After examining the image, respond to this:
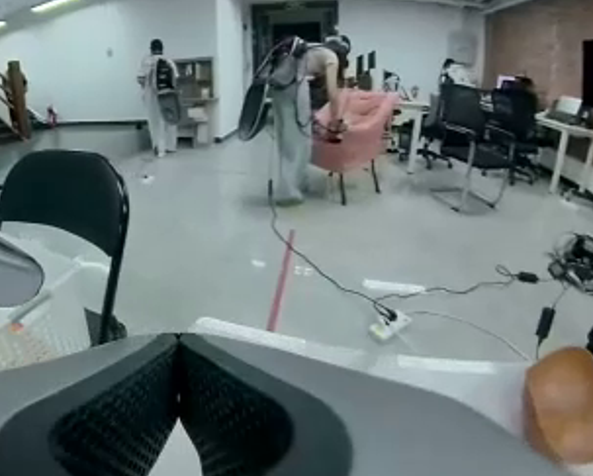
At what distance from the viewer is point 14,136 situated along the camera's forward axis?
296.3 cm

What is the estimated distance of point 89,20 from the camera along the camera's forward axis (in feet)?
10.40

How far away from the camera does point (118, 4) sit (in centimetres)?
311.4

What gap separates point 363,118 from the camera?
2506 millimetres

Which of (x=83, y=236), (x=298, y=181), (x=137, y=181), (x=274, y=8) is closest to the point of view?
(x=83, y=236)

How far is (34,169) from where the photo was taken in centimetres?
49.4

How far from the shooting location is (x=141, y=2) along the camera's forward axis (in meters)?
3.14

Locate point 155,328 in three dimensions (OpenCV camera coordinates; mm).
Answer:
(-547, 389, 1112)

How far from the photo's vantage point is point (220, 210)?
84.05 inches

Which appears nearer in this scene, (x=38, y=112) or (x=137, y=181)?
(x=137, y=181)

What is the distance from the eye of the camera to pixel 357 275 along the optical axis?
1.63 metres

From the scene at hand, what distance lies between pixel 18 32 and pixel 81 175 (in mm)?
6432

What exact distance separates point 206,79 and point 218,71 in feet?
0.67

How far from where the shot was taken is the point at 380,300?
4.813 ft

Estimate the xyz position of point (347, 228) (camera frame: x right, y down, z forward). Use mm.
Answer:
(340, -62, 2088)

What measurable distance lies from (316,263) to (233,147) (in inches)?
107.50

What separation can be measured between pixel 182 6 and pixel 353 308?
171.73 inches

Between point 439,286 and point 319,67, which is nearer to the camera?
point 439,286

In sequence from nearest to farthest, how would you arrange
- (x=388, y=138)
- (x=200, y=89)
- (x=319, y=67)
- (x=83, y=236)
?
(x=83, y=236), (x=319, y=67), (x=200, y=89), (x=388, y=138)

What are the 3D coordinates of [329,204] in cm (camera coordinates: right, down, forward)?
(26.2, -25.3, 240.3)

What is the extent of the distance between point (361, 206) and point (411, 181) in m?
1.01

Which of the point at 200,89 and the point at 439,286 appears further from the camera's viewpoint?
the point at 200,89

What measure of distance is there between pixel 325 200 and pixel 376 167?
1.28 meters
